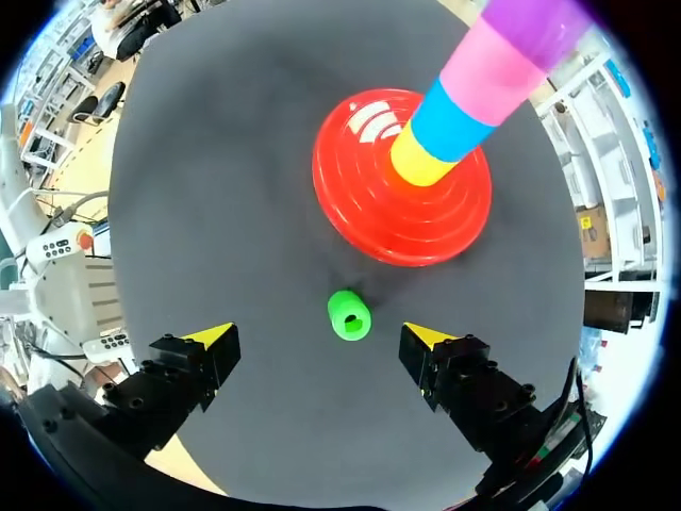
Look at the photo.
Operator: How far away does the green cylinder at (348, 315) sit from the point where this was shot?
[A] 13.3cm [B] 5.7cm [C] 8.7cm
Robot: A
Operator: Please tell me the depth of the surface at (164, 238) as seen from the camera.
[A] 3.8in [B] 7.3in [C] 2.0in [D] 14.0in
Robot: B
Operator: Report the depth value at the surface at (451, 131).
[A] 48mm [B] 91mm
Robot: B
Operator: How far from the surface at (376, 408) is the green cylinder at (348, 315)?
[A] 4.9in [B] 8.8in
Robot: A
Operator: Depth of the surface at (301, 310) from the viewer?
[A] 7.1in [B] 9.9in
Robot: A
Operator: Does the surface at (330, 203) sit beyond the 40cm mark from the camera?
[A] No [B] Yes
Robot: A
